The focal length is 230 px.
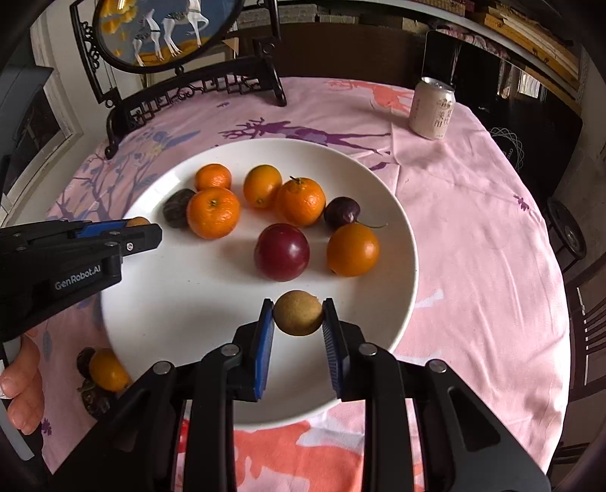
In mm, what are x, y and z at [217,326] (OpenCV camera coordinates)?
(-59, 57, 154)

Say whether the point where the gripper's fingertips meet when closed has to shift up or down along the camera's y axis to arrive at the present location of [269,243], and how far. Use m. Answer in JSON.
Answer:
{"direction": "up", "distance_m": 0.039}

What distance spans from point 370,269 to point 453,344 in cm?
9.0

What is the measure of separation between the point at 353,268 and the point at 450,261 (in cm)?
10.0

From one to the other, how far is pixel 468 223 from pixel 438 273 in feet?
0.26

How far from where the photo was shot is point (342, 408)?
0.405ft

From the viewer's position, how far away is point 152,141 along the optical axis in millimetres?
326

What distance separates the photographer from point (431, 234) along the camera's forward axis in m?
0.19

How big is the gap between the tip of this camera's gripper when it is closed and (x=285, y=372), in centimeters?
4.4

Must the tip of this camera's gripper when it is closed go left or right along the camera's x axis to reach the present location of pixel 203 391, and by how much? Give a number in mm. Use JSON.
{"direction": "left", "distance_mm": 28}

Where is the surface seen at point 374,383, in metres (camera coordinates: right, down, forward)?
(0.022, 0.040, 0.058)

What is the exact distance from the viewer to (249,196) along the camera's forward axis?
7.53 inches

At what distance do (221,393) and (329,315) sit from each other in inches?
2.31

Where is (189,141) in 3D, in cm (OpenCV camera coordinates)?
(-16.8, -16.0, 30.1)

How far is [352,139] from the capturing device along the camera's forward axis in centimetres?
27.6

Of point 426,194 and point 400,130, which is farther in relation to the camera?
point 400,130

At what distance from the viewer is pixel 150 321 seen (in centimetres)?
15.1

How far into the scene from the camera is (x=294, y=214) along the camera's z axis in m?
0.18

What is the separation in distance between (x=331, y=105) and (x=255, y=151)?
21.3cm

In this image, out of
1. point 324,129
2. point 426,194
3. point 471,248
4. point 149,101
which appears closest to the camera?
point 471,248

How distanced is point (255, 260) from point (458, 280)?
167 mm

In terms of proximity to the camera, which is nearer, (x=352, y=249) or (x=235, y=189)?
(x=352, y=249)

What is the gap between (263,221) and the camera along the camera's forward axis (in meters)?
0.20

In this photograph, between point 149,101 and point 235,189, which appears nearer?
point 235,189

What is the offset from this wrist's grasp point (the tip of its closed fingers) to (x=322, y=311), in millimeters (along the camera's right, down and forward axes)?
(10, -6, -21)

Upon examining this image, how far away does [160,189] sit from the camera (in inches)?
8.06

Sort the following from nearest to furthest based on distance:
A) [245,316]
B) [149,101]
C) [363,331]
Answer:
[363,331] → [245,316] → [149,101]
